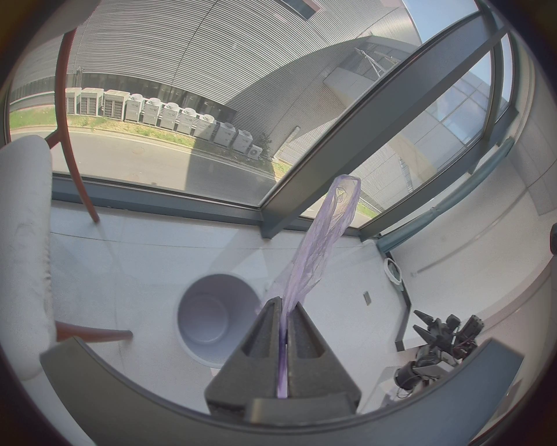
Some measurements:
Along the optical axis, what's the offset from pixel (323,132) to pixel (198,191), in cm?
8.9
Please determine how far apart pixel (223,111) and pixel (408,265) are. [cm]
309.5
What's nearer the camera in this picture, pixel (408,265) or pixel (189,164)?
pixel (189,164)
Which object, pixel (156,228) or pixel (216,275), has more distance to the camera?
pixel (156,228)
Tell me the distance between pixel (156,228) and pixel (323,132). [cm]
75.5
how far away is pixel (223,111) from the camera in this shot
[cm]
37.9
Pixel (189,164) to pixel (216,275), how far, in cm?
42.3
